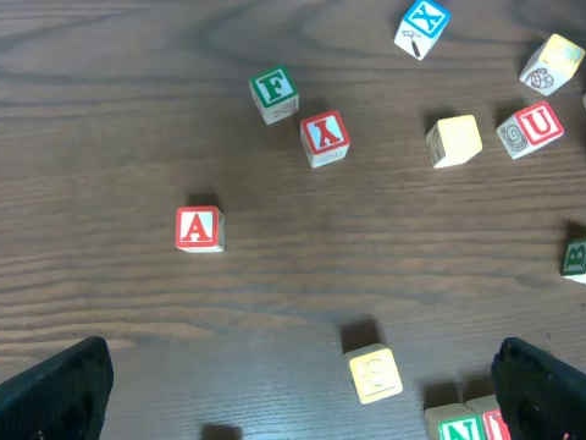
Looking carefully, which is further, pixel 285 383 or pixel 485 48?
pixel 485 48

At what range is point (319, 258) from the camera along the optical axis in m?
0.31

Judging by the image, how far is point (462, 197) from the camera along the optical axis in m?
0.32

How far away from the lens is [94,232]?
1.040ft

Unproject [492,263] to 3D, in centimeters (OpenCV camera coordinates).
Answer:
(15.9, 3.4, 31.2)

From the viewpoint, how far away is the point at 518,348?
0.09 m

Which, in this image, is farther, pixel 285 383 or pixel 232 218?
pixel 232 218

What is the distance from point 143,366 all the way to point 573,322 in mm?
332

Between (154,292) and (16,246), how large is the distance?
118 millimetres

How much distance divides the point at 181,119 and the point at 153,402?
224 millimetres

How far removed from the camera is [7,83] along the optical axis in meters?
0.34

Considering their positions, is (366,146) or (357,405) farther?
(366,146)

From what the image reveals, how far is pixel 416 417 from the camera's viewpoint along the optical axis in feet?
0.95

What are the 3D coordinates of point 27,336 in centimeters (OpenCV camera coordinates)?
(-20.2, 8.9, 30.2)

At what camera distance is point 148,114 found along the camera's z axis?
0.34 metres

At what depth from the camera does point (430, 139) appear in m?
0.32

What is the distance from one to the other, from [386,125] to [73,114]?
26.5cm
